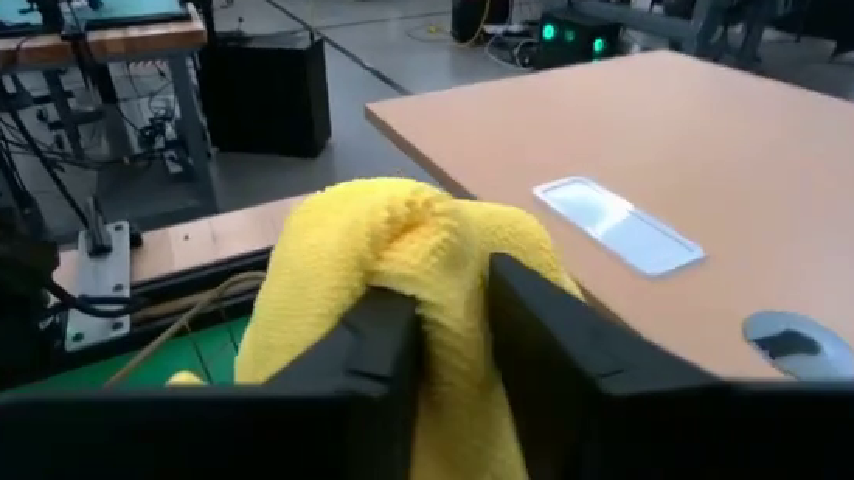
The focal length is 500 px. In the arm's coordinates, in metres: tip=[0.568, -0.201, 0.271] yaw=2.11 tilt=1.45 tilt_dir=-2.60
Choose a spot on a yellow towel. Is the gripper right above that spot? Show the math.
Yellow towel: at (379, 232)
Spot straight below the gripper: (449, 286)
Gap right in the image ≈ -0.014 m
Gap up in the image ≈ -0.010 m, ignoring height (the point only appears above the landing spot because of the viewpoint)
Image right, in the arm's axes = (cos(yaw), sin(yaw)) = (cos(2.11), sin(2.11)) = (-0.513, 0.858)
Image up, in the arm's axes = (-sin(yaw), cos(yaw)) = (-0.858, -0.513)
Move = gap right × image right + gap up × image up = -0.014 × (-0.513, 0.858) + (-0.010) × (-0.858, -0.513) = (0.016, -0.007) m
Goal = tip + move = (0.568, -0.201) + (0.016, -0.007) = (0.584, -0.208) m
Distance to move = √(0.016² + (-0.007)²) = 0.017 m
Lined up (within 0.02 m)? 0.017 < 0.02, so yes
